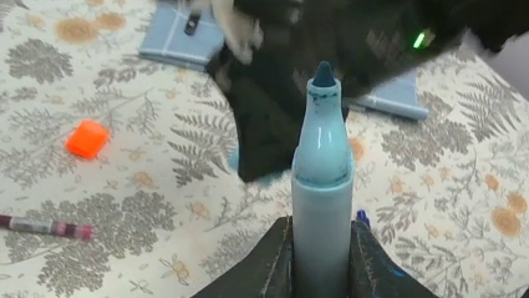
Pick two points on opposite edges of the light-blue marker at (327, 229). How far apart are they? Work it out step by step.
Real span ≈ 1.4 cm
Edge pixels: (293, 229), (350, 229)
Span in pixels = 350 - 293 = 57 px
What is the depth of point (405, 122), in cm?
61.4
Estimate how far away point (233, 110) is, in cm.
32.3
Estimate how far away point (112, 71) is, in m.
0.508
